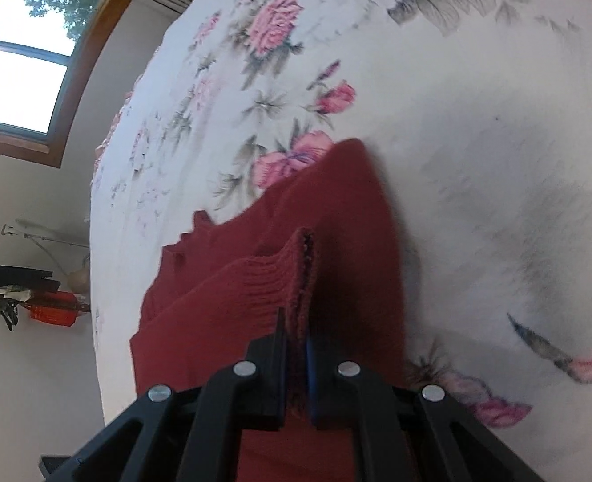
How far back from the lens is pixel (411, 129)?
[A] 29.1 centimetres
[B] 63.8 centimetres
[C] 13.3 centimetres
[C] 13.3 centimetres
what depth is pixel (83, 202) at
[A] 56.4 centimetres
[B] 185.5 centimetres
[C] 31.1 centimetres
[D] 102.3 centimetres
[B] 185.5 centimetres
Measure pixel (457, 396) to pixel (411, 129), straight line.
[A] 13.9 centimetres
[B] 7.0 centimetres
[A] 13.9 centimetres
Say how far pixel (233, 253) is from pixel (136, 74).
[A] 175.0 centimetres
[B] 83.9 centimetres
[A] 175.0 centimetres
how far is pixel (199, 215) from pixel (83, 202) in real life
[A] 459.7 centimetres
[B] 237.3 centimetres
[B] 237.3 centimetres
How far into the scene is pixel (233, 253), counting from the camera?
[A] 13.5 centimetres
[B] 23.2 centimetres
[C] 68.6 centimetres
[D] 39.8 centimetres
[B] 23.2 centimetres
I want to know how far pixel (457, 396) is from the camera.
[A] 1.0 centimetres
[B] 4.5 centimetres
[C] 9.5 centimetres
[D] 2.2 centimetres
[C] 9.5 centimetres
